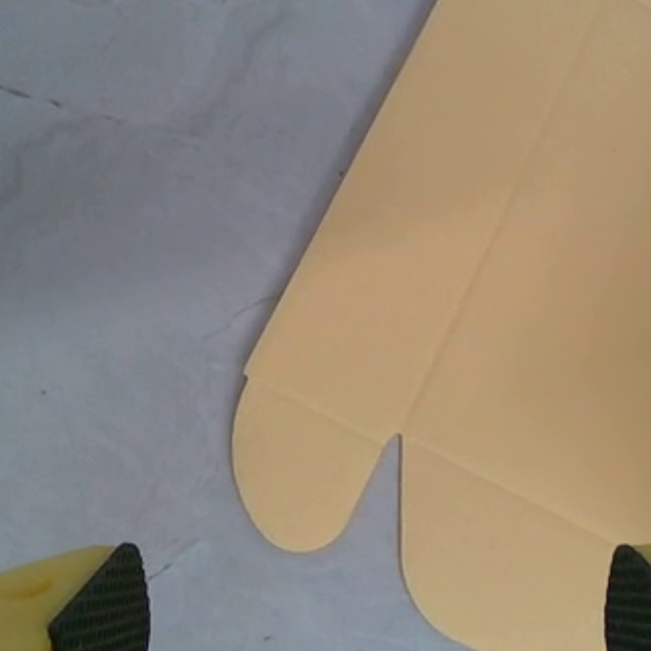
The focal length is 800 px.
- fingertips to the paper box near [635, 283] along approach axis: 12.6 centimeters.
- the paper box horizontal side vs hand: Right.
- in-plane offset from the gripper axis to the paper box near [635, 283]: Right by 7.2 centimeters, then down by 2.2 centimeters.
